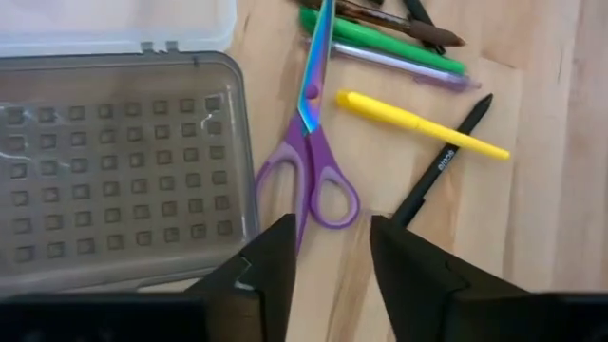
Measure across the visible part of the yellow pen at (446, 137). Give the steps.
Real span: about 14.5 cm
Edge pixels: (336, 95), (506, 160)
Span in the image = sqrt((506 - 336)^2 + (160 - 95)^2) = 182 px
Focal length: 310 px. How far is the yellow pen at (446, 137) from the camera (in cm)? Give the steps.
Depth = focal length * real span / span in the image = 310 * 14.5 / 182 = 24.7 cm
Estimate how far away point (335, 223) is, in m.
0.22
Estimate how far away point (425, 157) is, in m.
0.23
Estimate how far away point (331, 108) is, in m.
0.23
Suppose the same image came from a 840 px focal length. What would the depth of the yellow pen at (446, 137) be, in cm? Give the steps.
Depth = focal length * real span / span in the image = 840 * 14.5 / 182 = 66.9 cm
